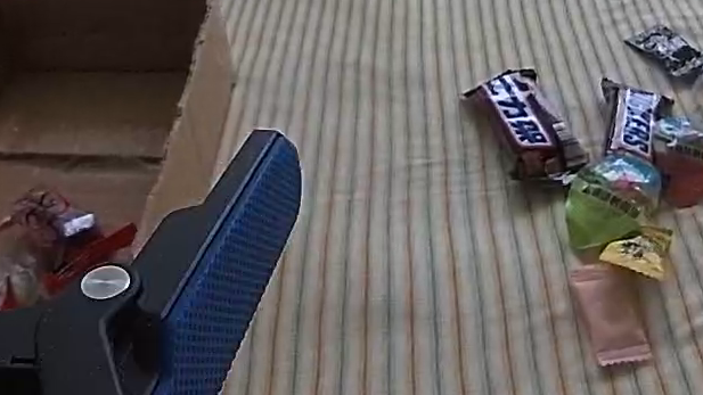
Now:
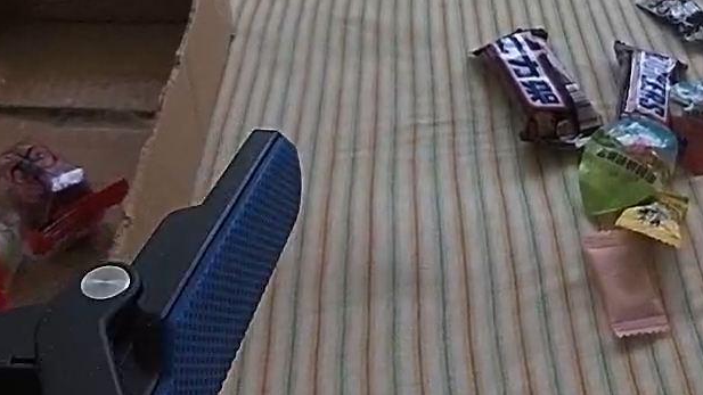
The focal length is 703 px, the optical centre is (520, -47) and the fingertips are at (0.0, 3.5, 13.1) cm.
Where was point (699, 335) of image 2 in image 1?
[681, 362]
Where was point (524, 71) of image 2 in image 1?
[513, 111]
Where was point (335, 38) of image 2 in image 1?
[332, 82]
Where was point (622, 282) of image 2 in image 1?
[606, 314]
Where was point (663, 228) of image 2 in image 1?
[645, 261]
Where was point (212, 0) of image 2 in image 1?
[212, 51]
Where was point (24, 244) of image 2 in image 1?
[39, 285]
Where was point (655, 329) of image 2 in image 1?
[638, 358]
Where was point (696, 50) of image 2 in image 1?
[682, 85]
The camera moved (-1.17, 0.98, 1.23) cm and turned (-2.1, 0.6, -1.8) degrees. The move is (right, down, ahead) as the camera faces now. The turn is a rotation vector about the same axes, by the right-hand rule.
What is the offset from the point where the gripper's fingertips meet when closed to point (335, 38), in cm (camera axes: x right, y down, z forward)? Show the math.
Same point in image 1: (332, 82)
Lens distortion: too large to triangulate
Depth ≈ 37.0 cm
Right of the camera ≈ -10.0 cm
Down from the camera ≈ 4.6 cm
From the fingertips = (right, down, depth) − fingertips = (-10.0, 4.6, 37.0) − (0.0, 3.5, 13.1) = (-10.0, 1.1, 23.9) cm
Between the fingers? no
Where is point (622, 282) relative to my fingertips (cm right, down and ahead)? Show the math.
Same point in image 1: (606, 314)
Lens distortion: significant, but it mostly cancels in the depth
Without the rotation = (606, 314) rotated by (2.1, -0.6, 1.8) degrees = (586, 284)
Shift in x = 586 − 622 = -36 px
Pixels from centre = 586 − 520 = 66 px
Depth = (focal length × move right − pixels from centre × move ahead) ÷ shift = (703 × (-1.17) − 66 × 1.23) ÷ (-36) = (-822.51 − 81.18) ÷ (-36) = -903.69 ÷ (-36) = 25.1 cm
Right of the camera ≈ 4.0 cm
Down from the camera ≈ 12.8 cm
From the fingertips = (right, down, depth) − fingertips = (4.0, 12.8, 25.1) − (0.0, 3.5, 13.1) = (4.0, 9.3, 12.0) cm
Between the fingers? no
